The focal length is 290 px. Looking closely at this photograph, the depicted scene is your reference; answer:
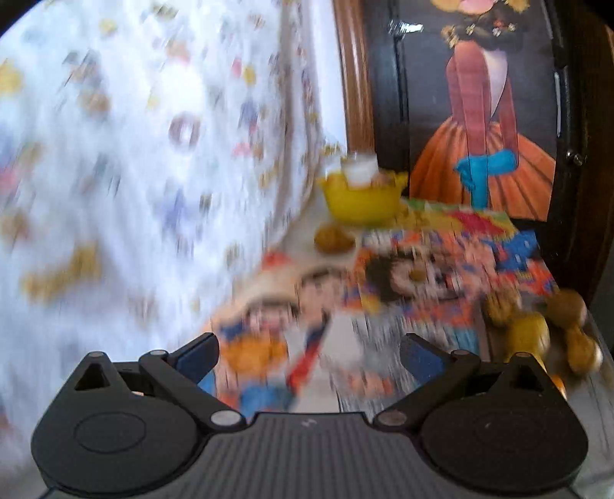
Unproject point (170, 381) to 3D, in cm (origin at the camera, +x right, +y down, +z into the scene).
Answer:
(-4.2, 3.5, 7.4)

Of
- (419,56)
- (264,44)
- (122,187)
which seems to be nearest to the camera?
(122,187)

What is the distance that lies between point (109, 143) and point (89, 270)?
0.097 meters

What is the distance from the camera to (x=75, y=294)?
0.494 ft

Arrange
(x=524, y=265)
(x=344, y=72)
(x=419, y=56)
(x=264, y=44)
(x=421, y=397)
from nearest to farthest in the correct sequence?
(x=421, y=397), (x=264, y=44), (x=524, y=265), (x=344, y=72), (x=419, y=56)

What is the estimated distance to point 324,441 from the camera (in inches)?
2.09

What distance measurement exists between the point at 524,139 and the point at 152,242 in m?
1.107

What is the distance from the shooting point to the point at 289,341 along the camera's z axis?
33.1cm

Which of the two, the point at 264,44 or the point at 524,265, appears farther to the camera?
the point at 524,265

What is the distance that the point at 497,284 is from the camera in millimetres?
386

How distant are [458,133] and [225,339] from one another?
36.68 inches

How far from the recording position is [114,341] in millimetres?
186

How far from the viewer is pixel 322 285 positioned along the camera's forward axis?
0.439 meters

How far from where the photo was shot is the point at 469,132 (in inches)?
30.56

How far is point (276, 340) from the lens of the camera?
0.333m

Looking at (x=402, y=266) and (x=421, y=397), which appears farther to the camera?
(x=402, y=266)

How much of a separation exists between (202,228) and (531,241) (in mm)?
574

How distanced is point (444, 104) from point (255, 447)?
102.2 centimetres

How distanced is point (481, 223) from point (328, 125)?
1.565 ft

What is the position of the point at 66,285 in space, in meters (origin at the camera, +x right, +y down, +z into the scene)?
(-0.168, 0.013, 0.143)

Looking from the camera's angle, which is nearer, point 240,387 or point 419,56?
point 240,387

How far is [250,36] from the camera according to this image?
11.30 inches

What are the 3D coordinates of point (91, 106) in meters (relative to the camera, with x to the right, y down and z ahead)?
(-0.161, -0.118, 0.138)
